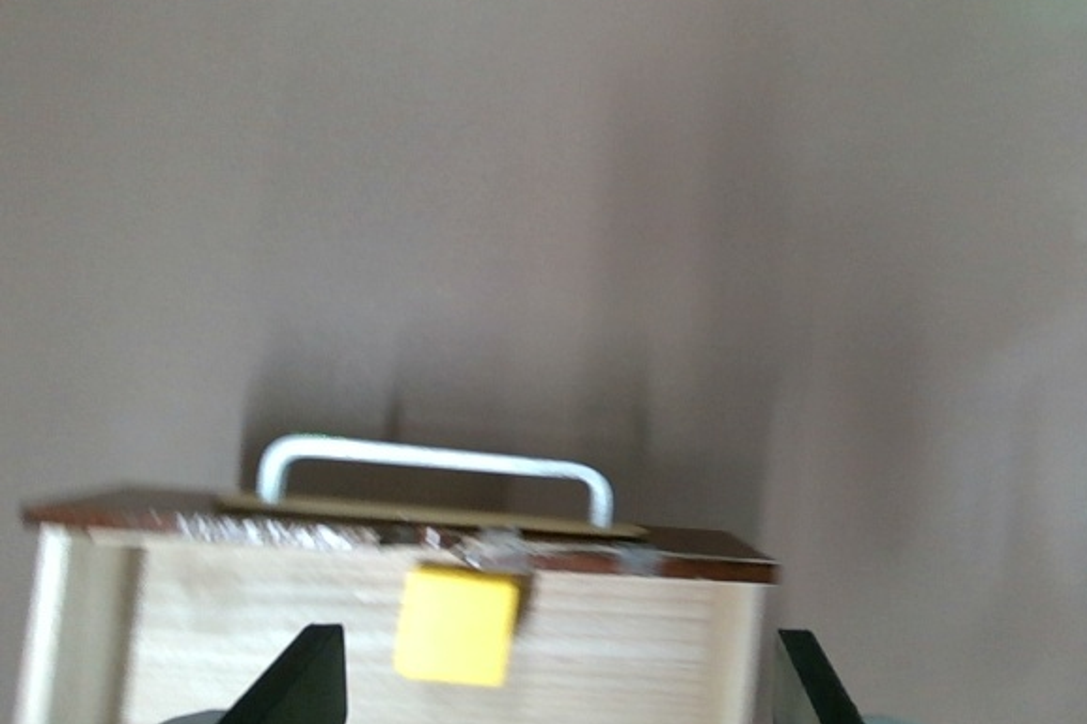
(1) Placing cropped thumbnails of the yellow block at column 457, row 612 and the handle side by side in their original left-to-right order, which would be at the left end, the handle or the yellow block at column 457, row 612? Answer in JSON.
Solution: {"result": "the handle"}
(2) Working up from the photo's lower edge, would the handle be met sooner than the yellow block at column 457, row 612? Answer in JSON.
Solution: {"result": "no"}
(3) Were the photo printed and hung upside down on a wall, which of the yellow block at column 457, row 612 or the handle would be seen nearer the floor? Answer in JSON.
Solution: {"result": "the handle"}
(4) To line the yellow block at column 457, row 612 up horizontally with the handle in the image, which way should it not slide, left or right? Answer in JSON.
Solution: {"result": "right"}
